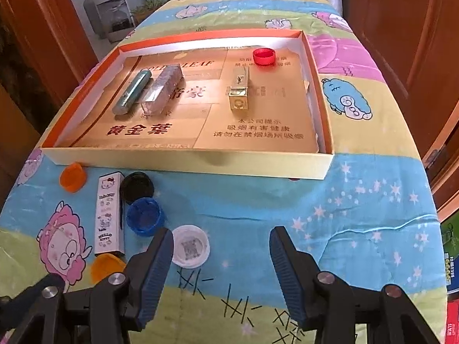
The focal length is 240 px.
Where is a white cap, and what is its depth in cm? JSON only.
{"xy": [190, 246], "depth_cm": 15.9}
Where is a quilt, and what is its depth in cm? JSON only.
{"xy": [361, 210], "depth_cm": 16.3}
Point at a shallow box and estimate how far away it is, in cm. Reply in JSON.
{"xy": [187, 160], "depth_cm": 18.8}
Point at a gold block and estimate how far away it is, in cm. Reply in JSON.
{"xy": [240, 91], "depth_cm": 22.5}
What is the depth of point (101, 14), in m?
1.59
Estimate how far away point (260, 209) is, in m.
0.18
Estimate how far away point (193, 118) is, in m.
0.23
